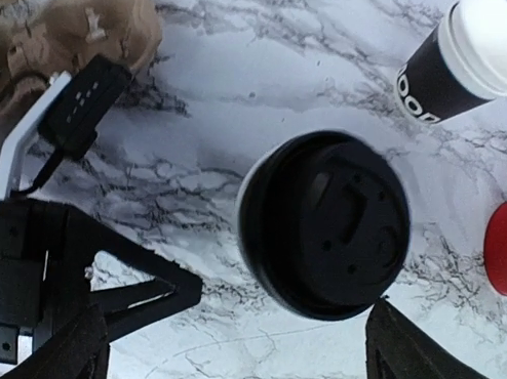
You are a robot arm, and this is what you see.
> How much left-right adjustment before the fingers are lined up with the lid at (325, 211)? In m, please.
Approximately 0.037 m right.
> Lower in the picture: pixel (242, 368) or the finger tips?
In the picture, pixel (242, 368) appears lower than the finger tips.
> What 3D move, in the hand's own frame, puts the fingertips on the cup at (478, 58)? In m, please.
Move the gripper 0.163 m right, 0.057 m up and 0.136 m forward.
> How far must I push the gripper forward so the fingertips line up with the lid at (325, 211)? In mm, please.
Roughly 53 mm ahead of the tips.
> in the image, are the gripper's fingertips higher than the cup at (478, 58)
No.
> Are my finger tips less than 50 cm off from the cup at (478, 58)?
Yes
